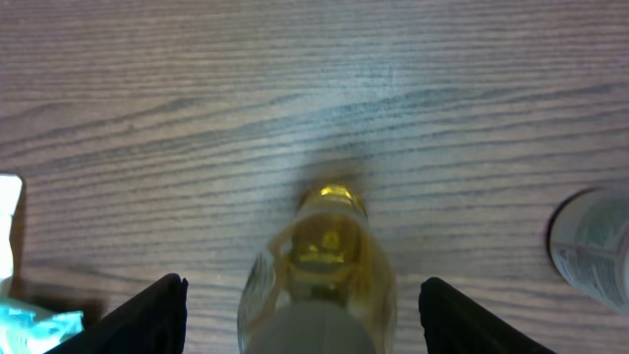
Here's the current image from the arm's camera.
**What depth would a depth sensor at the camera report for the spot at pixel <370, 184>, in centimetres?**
20.8 cm.

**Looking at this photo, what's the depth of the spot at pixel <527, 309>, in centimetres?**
20.2 cm.

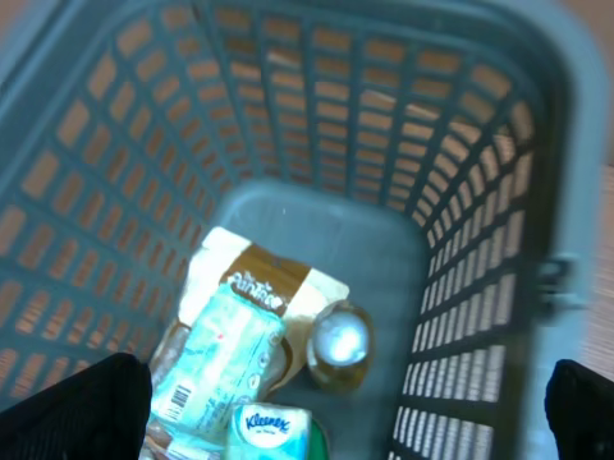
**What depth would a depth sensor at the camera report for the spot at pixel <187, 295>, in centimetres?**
39.7 cm.

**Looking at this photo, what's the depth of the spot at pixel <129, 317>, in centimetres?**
35.7 cm.

